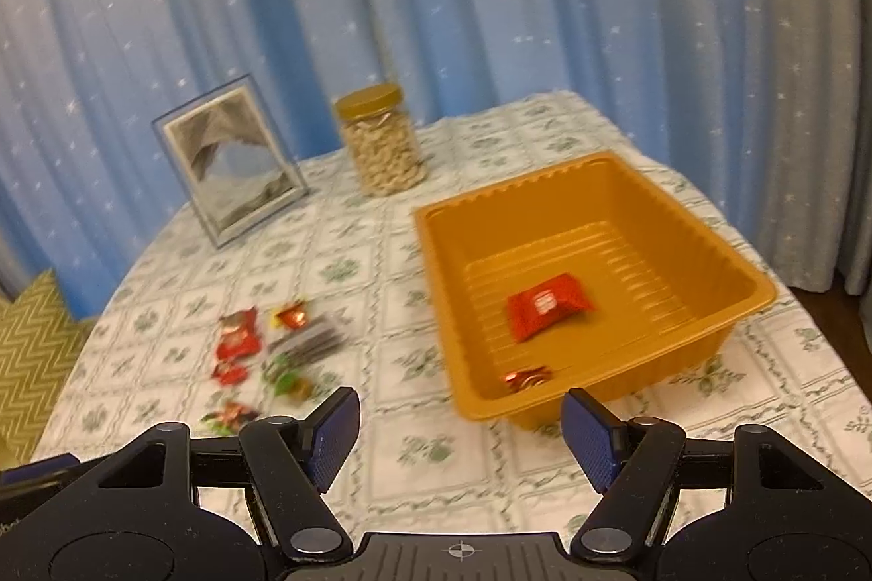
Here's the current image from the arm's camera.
Input: In a 1x2 grid whose cells are indexed by increasing x, which cell contains the orange tray at pixel <666, 285>, column 1 or column 0?
Output: column 1
Input: If a gripper carried one of them right in front of its camera, which would leave more of the scene visible, the red wrapper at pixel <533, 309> or the orange tray at pixel <666, 285>?
Output: the red wrapper
